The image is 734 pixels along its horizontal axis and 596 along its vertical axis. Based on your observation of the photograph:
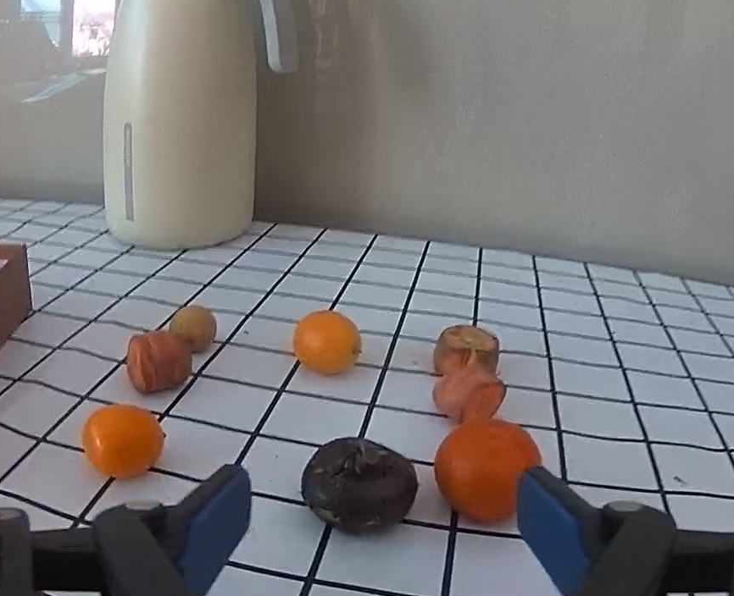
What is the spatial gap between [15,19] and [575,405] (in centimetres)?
69.5

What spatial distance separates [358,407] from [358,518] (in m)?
0.095

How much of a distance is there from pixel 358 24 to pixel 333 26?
23 millimetres

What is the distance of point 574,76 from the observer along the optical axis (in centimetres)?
51.6

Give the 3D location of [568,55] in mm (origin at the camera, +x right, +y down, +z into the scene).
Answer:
(175, -216, 511)

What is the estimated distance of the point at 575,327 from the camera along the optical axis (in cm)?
41.5

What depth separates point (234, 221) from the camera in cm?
51.9

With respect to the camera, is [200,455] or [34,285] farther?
[34,285]

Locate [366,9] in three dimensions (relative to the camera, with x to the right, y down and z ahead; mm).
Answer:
(-2, -261, 531)

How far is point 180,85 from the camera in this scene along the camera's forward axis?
1.484ft

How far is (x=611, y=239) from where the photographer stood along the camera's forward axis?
559 millimetres

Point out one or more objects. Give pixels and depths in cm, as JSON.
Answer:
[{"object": "cream jug", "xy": [181, 93], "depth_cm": 45.4}, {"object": "dark fruit", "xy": [359, 484], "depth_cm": 22.1}, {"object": "tangerine", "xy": [486, 467], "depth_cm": 22.3}, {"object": "bench", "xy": [698, 364], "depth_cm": 37.4}, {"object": "shallow brown-sided tray", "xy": [3, 296], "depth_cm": 33.1}]

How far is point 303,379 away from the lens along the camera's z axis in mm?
329

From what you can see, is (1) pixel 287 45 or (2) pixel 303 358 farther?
(1) pixel 287 45

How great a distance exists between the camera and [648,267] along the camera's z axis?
56.0cm

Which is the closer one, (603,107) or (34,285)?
(34,285)

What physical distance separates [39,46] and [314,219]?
37.9cm

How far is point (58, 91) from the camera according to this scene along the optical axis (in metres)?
0.616
